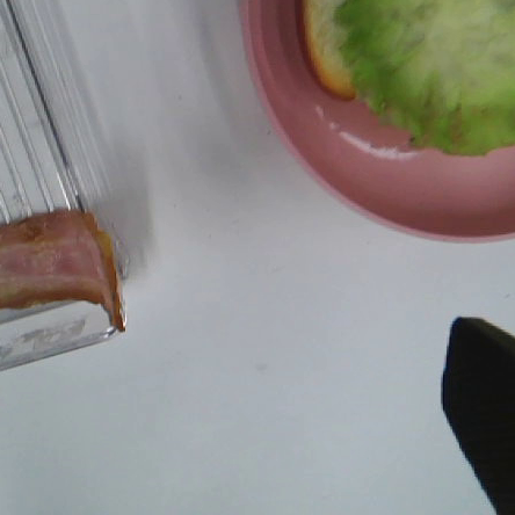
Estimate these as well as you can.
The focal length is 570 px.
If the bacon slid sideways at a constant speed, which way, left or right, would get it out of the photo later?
right
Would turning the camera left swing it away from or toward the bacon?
toward
